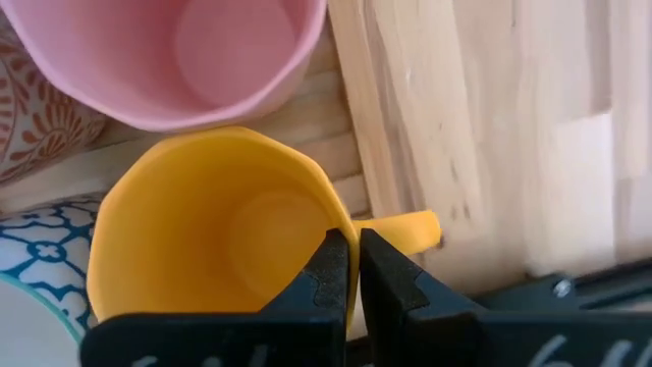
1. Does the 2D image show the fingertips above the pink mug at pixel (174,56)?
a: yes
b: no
b
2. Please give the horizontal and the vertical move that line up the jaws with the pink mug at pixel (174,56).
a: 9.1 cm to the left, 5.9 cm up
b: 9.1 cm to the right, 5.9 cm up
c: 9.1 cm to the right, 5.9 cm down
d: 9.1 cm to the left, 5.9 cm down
a
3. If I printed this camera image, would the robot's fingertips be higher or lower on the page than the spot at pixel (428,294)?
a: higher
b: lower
a
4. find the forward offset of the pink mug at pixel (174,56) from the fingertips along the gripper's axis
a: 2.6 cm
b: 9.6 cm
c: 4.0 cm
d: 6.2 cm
b
